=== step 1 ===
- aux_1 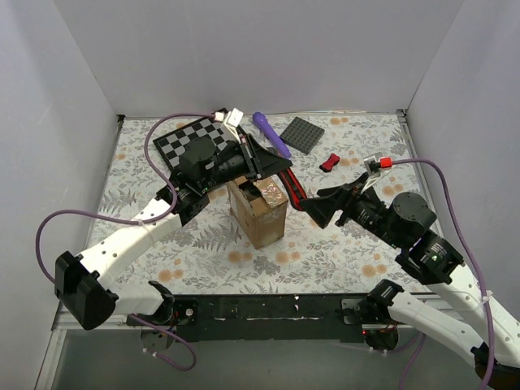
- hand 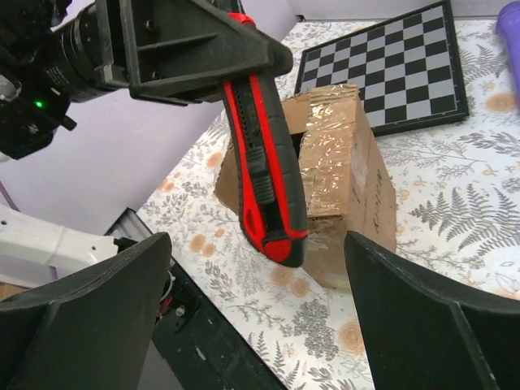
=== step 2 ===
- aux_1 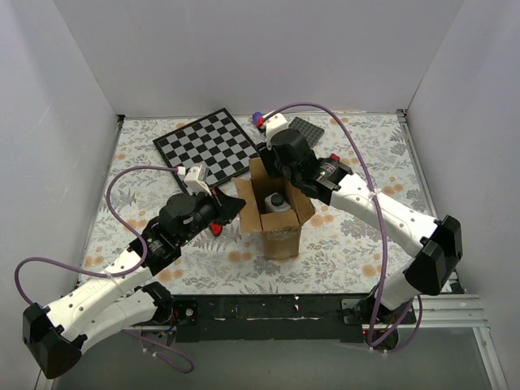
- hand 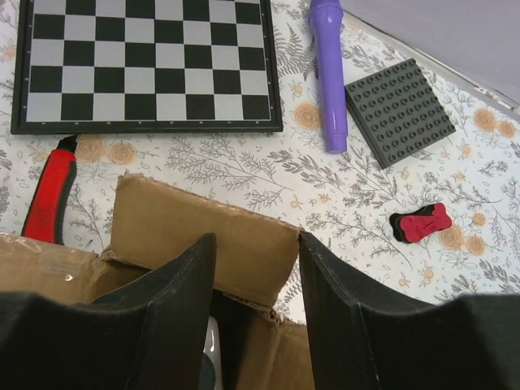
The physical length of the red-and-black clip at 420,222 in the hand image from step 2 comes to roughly 3 in.
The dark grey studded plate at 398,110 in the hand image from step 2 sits 18 in from the camera.
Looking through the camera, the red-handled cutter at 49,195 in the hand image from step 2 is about 14 in away.
